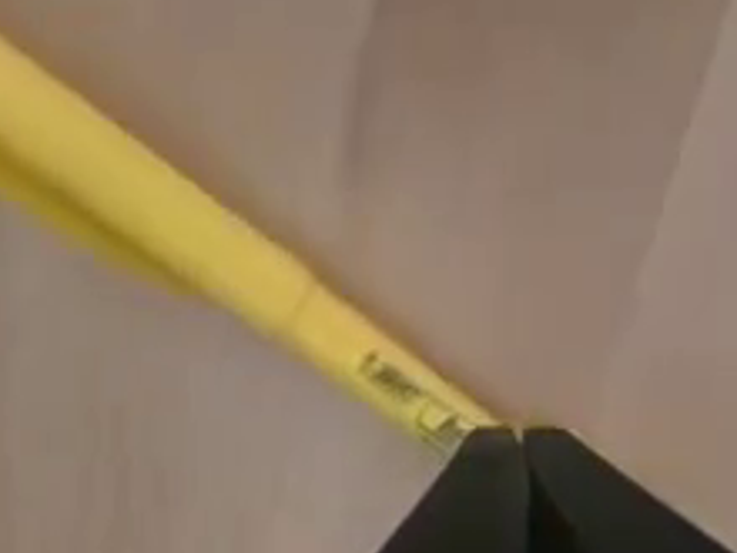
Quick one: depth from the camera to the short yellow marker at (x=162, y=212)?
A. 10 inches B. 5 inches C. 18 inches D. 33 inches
B.
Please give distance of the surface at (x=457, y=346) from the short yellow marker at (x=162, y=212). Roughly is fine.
2 inches
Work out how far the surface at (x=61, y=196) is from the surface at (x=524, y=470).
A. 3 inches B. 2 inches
A.
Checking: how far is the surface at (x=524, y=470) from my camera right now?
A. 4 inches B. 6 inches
A.
